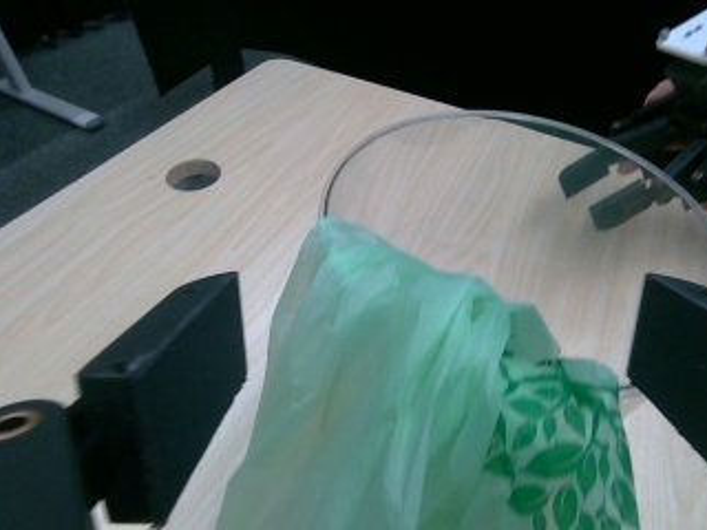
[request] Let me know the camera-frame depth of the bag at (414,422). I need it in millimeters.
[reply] The distance from the camera to the bag at (414,422) is 127 millimeters.
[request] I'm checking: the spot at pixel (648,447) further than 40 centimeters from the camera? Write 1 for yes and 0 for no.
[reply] 0
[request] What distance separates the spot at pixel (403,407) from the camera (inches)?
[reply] The z-distance from the camera to the spot at pixel (403,407) is 5.1 inches.
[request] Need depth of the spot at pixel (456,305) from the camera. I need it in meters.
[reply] The spot at pixel (456,305) is at a depth of 0.143 meters.
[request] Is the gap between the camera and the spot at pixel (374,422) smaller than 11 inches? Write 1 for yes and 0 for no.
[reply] 1
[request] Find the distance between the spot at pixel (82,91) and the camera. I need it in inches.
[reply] Seen from the camera, the spot at pixel (82,91) lies at a depth of 74.9 inches.
